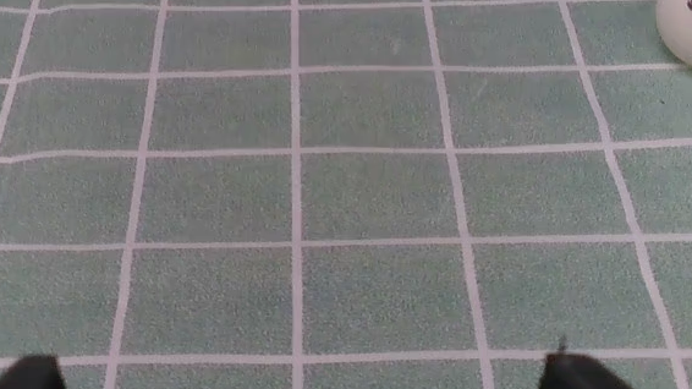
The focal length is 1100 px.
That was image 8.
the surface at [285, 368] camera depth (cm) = 28.1
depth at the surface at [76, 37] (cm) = 37.7
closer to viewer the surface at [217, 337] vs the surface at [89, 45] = surface at [217, 337]
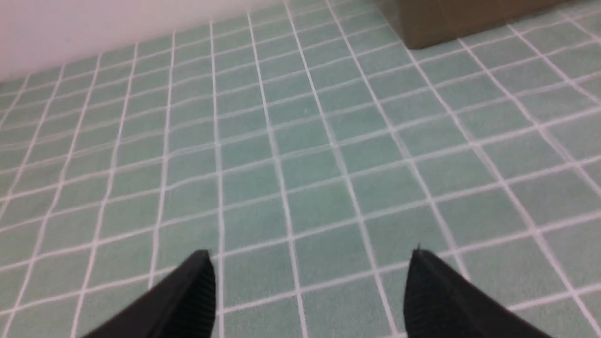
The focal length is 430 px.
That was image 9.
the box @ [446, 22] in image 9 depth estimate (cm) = 38.1
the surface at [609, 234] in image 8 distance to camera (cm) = 31.6
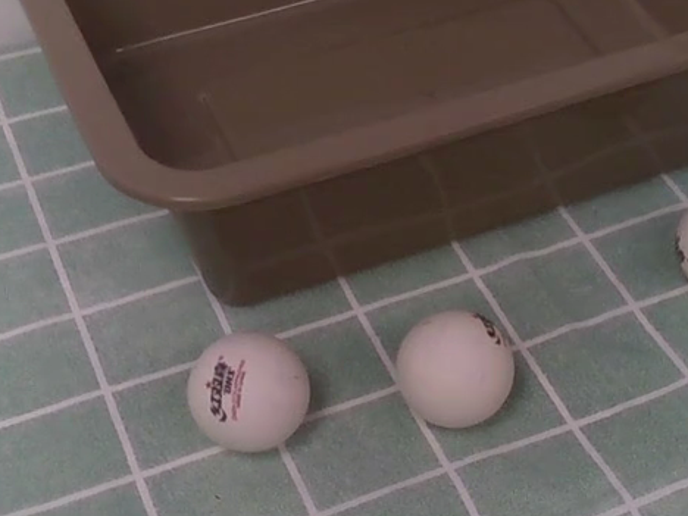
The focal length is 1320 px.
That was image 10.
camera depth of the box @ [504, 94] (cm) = 43.5
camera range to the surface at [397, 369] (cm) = 44.0
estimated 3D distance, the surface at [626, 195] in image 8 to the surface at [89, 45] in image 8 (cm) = 18.3
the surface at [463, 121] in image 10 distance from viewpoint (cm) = 42.6
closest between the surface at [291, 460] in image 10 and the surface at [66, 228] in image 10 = surface at [291, 460] in image 10
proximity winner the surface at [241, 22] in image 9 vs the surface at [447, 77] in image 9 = surface at [447, 77] in image 9
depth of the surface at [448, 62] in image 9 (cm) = 38.2
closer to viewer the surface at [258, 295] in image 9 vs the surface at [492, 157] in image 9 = surface at [258, 295] in image 9
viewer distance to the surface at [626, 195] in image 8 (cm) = 32.7
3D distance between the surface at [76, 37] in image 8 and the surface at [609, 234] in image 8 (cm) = 19.0
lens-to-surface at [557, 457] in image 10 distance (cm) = 44.0
